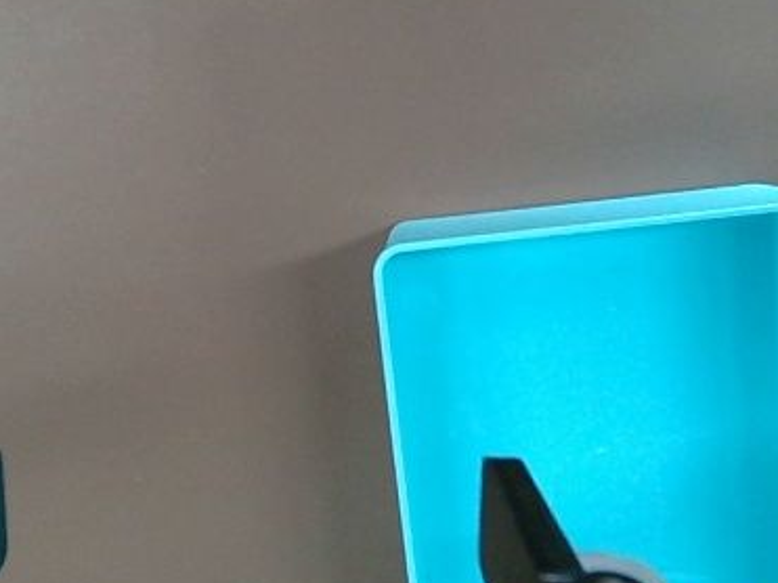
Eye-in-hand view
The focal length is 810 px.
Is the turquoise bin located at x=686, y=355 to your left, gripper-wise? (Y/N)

N.

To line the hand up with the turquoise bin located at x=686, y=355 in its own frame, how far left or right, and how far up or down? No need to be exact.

Right by 0.24 m, down by 0.08 m.

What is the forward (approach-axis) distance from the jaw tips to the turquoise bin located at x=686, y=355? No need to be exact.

0.29 m.

